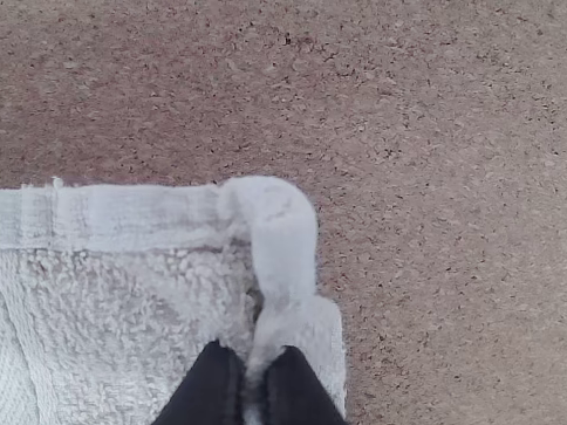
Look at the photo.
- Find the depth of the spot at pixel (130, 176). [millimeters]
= 145
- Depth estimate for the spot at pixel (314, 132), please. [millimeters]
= 151
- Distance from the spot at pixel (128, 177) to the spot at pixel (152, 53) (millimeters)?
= 30
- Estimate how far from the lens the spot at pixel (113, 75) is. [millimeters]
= 145
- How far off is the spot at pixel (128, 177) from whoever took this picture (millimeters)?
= 145
